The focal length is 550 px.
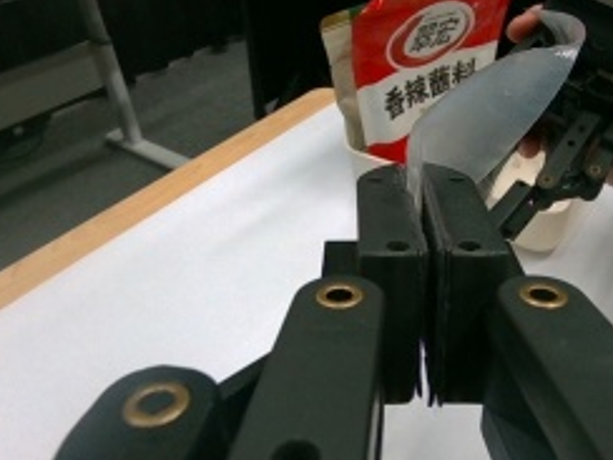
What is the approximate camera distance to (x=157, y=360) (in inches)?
16.06

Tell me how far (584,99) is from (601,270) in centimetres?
23.2

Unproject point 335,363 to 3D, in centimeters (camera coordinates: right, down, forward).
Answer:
(0.4, 1.6, 6.6)

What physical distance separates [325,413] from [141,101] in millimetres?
2498

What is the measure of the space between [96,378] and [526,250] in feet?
1.155

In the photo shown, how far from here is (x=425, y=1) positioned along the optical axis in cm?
42.9

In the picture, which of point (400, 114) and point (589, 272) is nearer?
point (589, 272)

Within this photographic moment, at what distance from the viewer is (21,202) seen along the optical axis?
72.84 inches

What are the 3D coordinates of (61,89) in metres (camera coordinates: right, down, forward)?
(-0.764, -0.445, 1.840)

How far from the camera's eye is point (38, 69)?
1765mm

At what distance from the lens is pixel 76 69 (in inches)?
72.76

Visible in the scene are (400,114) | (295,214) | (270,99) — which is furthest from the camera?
(270,99)

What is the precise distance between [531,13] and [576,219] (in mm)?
249

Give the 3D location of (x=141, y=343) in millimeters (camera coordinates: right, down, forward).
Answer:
(-120, 84, 423)

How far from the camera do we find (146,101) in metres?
2.393

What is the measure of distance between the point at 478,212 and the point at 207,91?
8.092 feet

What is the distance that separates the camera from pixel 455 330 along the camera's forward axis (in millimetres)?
85

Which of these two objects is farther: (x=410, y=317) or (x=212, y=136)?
(x=212, y=136)

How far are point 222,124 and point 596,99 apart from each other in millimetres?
2017

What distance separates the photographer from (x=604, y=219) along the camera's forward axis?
476 millimetres

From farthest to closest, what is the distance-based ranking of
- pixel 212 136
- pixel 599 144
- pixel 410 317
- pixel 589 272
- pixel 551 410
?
pixel 212 136 → pixel 589 272 → pixel 599 144 → pixel 410 317 → pixel 551 410

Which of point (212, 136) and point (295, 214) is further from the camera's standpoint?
point (212, 136)

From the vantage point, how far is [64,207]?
5.917ft
